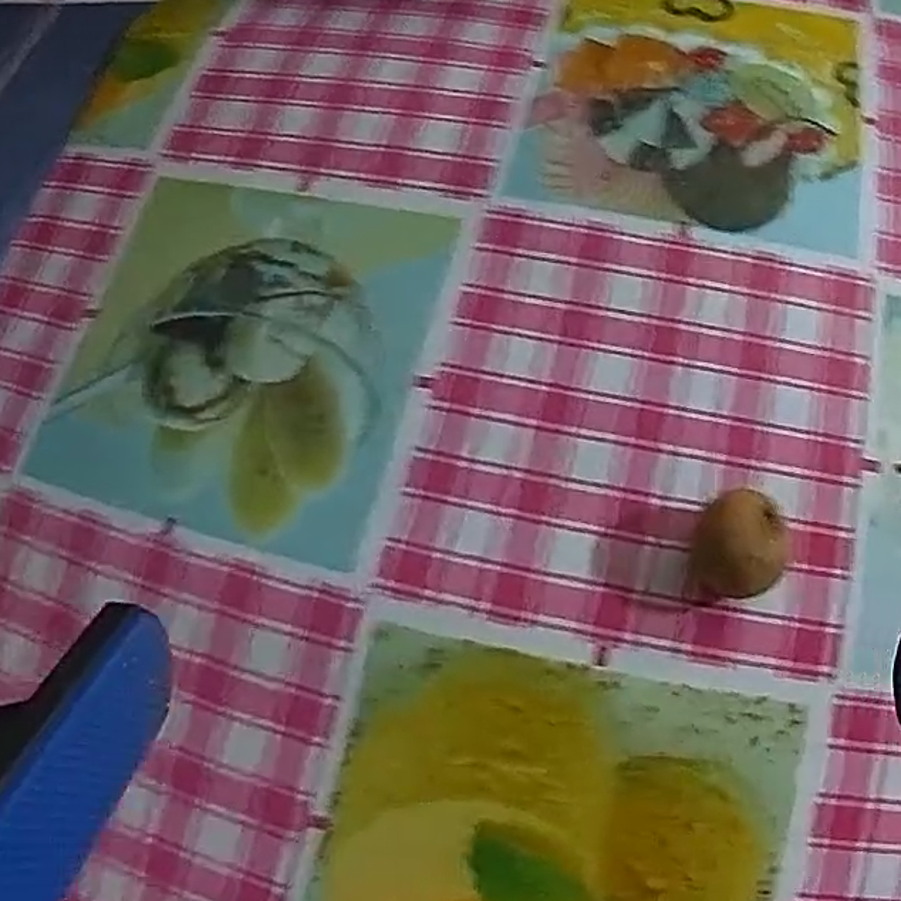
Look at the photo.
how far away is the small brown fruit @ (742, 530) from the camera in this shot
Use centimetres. 20.0 centimetres
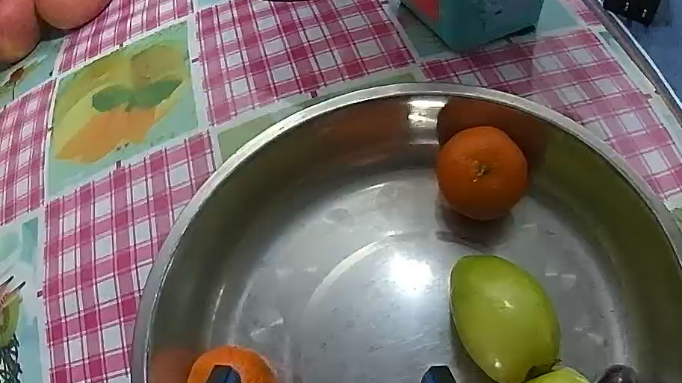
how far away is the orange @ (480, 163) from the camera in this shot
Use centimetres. 17.4 centimetres
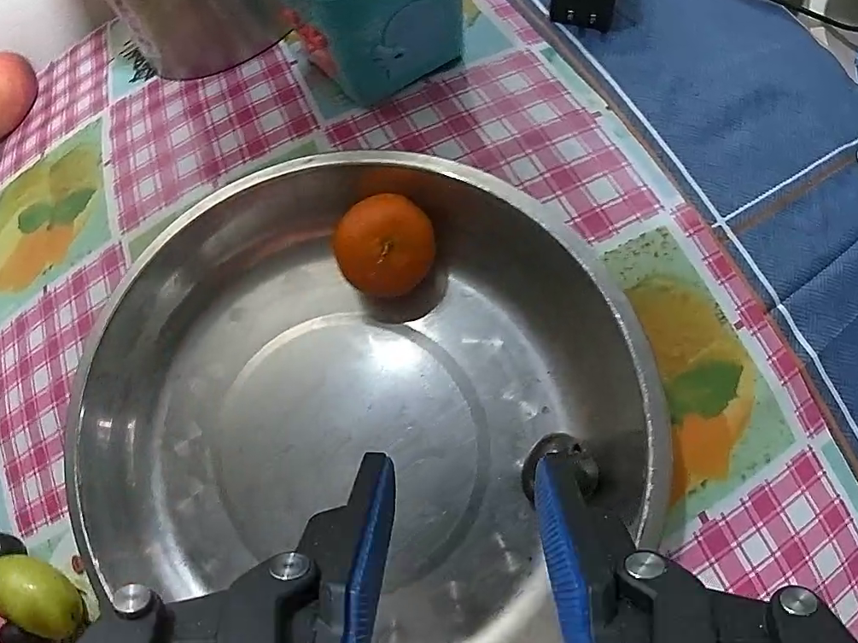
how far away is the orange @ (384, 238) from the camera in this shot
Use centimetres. 19.0 centimetres
